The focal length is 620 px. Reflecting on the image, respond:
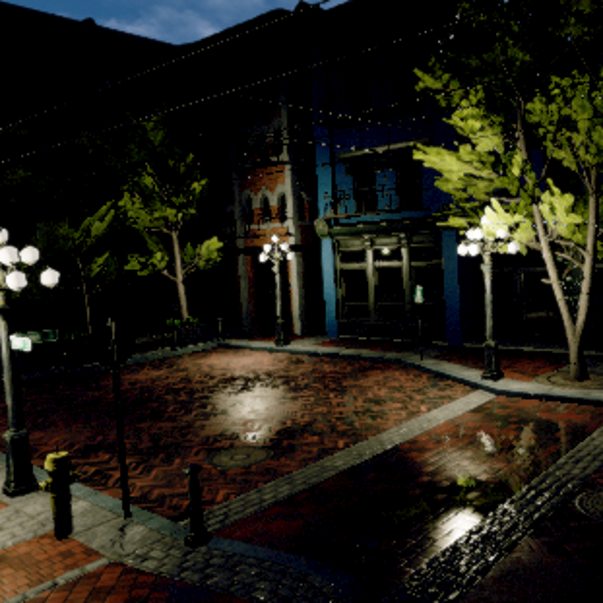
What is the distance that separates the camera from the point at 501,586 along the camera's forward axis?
5.81 metres

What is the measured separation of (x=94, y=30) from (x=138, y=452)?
2323 centimetres

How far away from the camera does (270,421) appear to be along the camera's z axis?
12322 millimetres

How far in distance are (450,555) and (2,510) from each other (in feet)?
19.1

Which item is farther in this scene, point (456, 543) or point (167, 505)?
point (167, 505)

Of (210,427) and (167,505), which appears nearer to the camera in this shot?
(167,505)

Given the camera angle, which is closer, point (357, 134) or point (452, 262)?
point (452, 262)

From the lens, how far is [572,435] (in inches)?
388

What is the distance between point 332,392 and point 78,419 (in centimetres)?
543

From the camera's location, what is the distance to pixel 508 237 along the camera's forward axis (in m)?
13.1

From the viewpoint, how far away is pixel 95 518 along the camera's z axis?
8071 millimetres

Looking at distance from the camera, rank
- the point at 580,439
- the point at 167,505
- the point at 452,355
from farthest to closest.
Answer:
the point at 452,355, the point at 580,439, the point at 167,505

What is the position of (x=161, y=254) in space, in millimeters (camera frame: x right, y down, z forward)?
(-4703, -1643, 22171)

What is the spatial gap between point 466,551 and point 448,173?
30.7 feet

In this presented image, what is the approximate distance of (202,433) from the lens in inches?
469

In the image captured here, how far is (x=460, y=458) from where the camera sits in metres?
9.29

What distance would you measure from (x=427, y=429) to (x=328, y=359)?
25.7 ft

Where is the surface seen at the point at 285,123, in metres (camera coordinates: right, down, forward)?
(-0.46, -6.62, 22.99)

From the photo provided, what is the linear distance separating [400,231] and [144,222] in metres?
8.58

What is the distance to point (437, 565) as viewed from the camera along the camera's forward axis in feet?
20.7

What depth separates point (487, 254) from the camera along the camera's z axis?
1345cm

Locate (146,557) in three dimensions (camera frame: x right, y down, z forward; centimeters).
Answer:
(-160, 271, 690)

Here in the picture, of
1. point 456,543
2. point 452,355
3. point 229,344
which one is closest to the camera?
point 456,543
